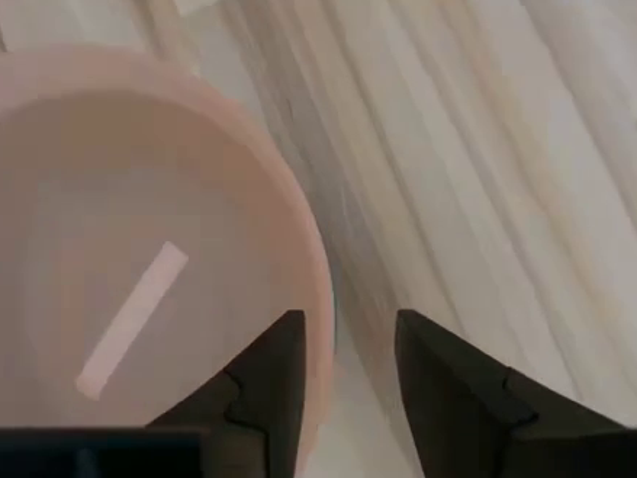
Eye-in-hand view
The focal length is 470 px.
Is the point at (50,435) or is the pink-orange bowl at (70,273) the farther one from the camera?
the pink-orange bowl at (70,273)
Let me know the depth of the pale strip at (131,320). I need it in cm.
22.1 centimeters
Depth to the point at (418,227), please. I need it in cm.
23.7 centimeters
Is the point at (70,16) less than 50 centimeters out from the lens?
yes
Please tell me the depth of the point at (604,55) as seen from the camera. I need it in cm.
24.2 centimeters
